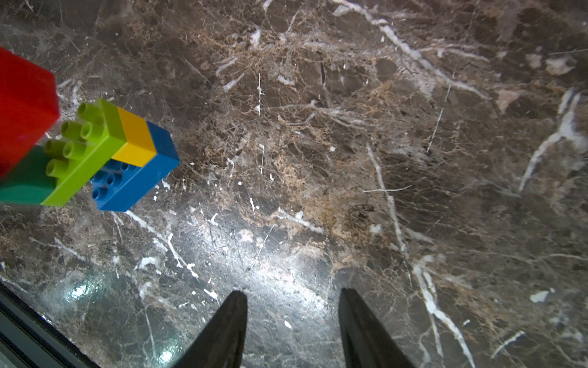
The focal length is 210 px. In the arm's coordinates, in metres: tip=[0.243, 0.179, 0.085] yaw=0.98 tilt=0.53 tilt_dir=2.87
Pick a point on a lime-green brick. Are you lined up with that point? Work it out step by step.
Lime-green brick: at (92, 139)
Spot straight below the gripper: (311, 252)
Error right in the picture ≈ -0.116 m
Error up in the picture ≈ 0.074 m
Picture right, in the arm's axes = (cos(yaw), sin(yaw)) = (cos(0.98), sin(0.98)) = (0.557, 0.830)
Picture up, in the arm's axes = (-sin(yaw), cos(yaw)) = (-0.830, 0.557)
Move = error right × picture right + error up × picture up = -0.116 × (0.557, 0.830) + 0.074 × (-0.830, 0.557) = (-0.126, -0.055) m
New position = tip + move = (0.243, 0.179) + (-0.126, -0.055) = (0.117, 0.124) m
Length of the move = √((-0.126)² + (-0.055)²) = 0.137 m
Lined up (within 0.02 m)? 0.137 ≥ 0.02, so no
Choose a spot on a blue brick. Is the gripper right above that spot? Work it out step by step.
Blue brick: at (123, 182)
Spot straight below the gripper: (311, 252)
Error right in the picture ≈ -0.129 m
Error up in the picture ≈ 0.053 m
Picture right, in the arm's axes = (cos(yaw), sin(yaw)) = (cos(0.98), sin(0.98)) = (0.557, 0.830)
Picture up, in the arm's axes = (-sin(yaw), cos(yaw)) = (-0.830, 0.557)
Move = error right × picture right + error up × picture up = -0.129 × (0.557, 0.830) + 0.053 × (-0.830, 0.557) = (-0.116, -0.078) m
New position = tip + move = (0.243, 0.179) + (-0.116, -0.078) = (0.127, 0.101) m
Length of the move = √((-0.116)² + (-0.078)²) = 0.140 m
Lined up (within 0.02 m)? 0.140 ≥ 0.02, so no
